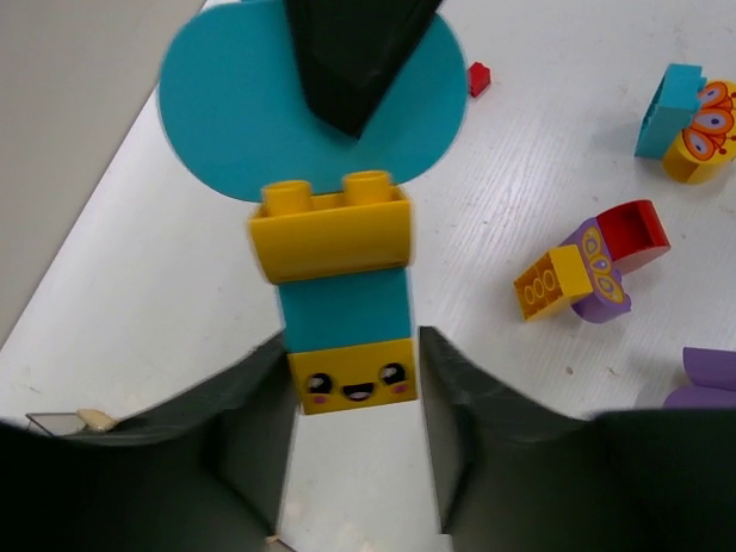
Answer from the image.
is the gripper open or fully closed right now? it's partly open, with its fingers on either side of a block.
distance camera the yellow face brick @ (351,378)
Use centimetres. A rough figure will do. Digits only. 12
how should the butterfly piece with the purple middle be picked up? grip it gently so the joined blocks don't come apart
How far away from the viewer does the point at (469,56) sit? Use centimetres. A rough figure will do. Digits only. 41
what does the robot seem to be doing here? stacking or moving toy blocks
